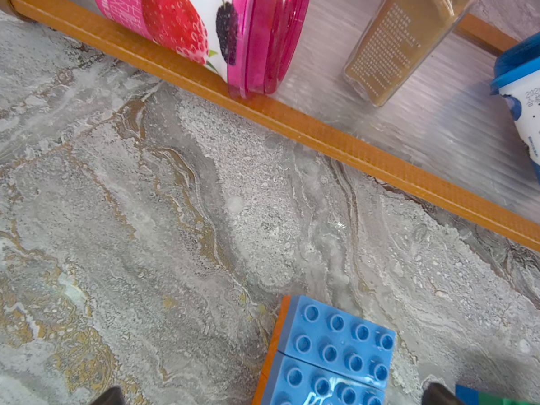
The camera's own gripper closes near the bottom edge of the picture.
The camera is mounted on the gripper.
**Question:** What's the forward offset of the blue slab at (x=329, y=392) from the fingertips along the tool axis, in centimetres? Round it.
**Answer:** 5

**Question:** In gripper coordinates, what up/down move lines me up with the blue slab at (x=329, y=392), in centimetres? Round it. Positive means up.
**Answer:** -6

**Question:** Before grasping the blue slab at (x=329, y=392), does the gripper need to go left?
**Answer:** No

